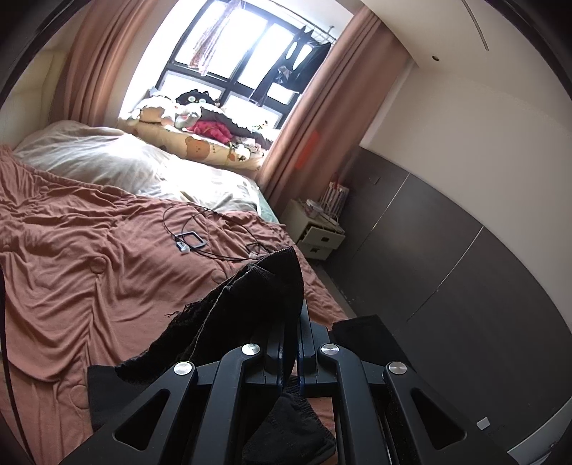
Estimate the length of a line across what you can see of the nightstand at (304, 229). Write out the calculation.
True size ~ 51.8 cm
Edges: (281, 214), (334, 249)
Apparent size = sqrt((334 - 281)**2 + (249 - 214)**2) = 64 px
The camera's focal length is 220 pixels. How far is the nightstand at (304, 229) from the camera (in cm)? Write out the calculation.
Depth = focal length * true size / apparent size = 220 * 51.8 / 64 = 178.1 cm
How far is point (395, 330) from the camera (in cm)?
135.6
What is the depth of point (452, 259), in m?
1.118
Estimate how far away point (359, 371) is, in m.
0.063
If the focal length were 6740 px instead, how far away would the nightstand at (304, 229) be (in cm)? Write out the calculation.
Depth = focal length * true size / apparent size = 6740 * 51.8 / 64 = 5455.2 cm
